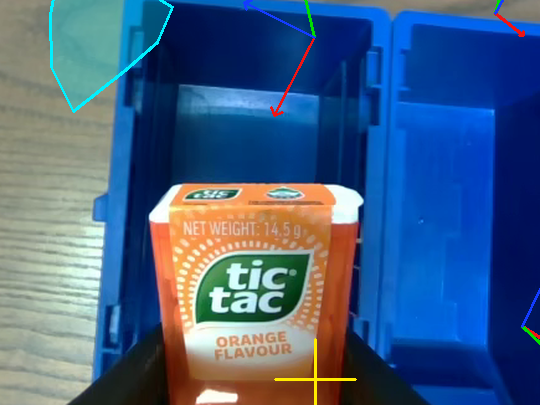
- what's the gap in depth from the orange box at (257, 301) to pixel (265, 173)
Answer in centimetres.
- approx. 14.8cm
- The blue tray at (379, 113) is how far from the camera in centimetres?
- approx. 14.7cm
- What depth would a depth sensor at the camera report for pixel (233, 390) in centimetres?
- approx. 8.0cm
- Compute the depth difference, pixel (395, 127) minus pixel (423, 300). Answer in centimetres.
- approx. -8.1cm
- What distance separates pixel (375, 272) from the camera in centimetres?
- approx. 14.1cm
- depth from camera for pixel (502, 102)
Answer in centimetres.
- approx. 22.3cm
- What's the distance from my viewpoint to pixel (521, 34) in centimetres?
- approx. 15.5cm
